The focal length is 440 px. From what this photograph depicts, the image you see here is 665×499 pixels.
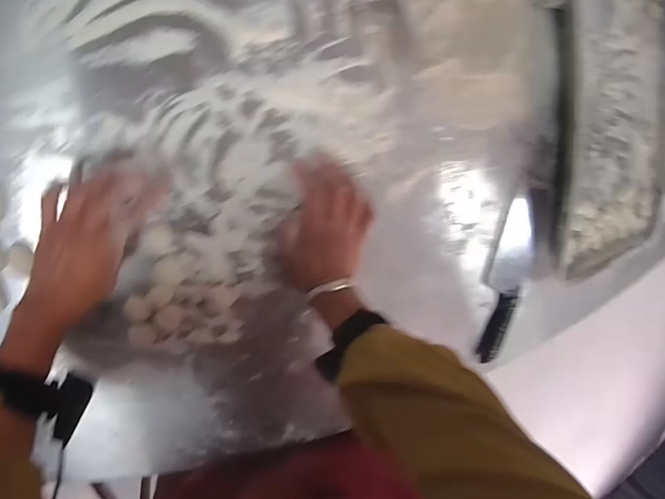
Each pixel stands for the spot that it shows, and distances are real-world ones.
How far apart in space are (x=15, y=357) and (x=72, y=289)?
81 mm

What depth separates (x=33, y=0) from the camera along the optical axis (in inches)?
11.84

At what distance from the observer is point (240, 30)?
38.3cm

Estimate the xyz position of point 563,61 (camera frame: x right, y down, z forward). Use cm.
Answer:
(35.8, -25.7, 53.8)

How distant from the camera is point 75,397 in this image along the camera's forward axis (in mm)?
320

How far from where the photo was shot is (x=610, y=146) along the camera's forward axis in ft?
2.020

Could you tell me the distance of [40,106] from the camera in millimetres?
338

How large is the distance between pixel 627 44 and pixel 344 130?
54.7cm

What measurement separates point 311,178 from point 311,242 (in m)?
0.064

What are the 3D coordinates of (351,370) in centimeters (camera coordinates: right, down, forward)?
(1.9, 10.3, 36.0)

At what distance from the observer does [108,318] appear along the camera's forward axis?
16.40 inches

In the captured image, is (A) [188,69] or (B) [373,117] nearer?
(A) [188,69]

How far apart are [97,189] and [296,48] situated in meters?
0.242

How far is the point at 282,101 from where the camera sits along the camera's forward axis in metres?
0.420

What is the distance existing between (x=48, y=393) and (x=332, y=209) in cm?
32.3

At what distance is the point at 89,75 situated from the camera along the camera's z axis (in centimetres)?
34.7

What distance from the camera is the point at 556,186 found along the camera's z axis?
594mm

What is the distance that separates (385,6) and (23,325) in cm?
48.6

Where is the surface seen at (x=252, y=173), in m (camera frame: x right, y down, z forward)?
(-0.081, -0.077, 0.430)
